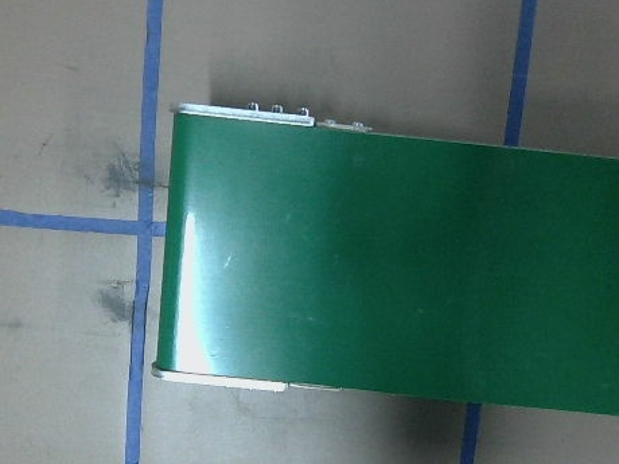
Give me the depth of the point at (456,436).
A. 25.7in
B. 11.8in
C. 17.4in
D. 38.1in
C.
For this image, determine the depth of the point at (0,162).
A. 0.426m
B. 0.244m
A.
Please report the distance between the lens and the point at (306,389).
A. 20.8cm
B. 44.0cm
B.
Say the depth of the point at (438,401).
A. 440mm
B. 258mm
A.
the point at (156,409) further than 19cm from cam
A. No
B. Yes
B.
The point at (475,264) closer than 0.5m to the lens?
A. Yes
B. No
A.
